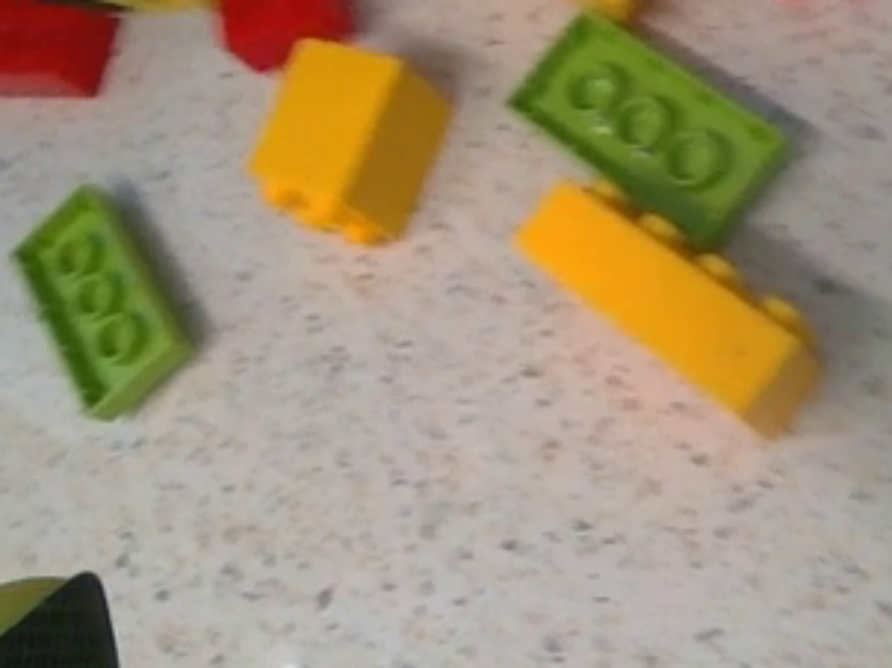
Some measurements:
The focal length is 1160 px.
> Along the camera's axes, how far is it from the yellow brick at pixel [677, 300] to the green brick at pixel [630, 113] in each of left/right, up/down and forward/back? [millimetres]
left: 5; up: 41; forward: 44
> Is the yellow brick at pixel [677, 300] wider than 42 millimeters across?
No
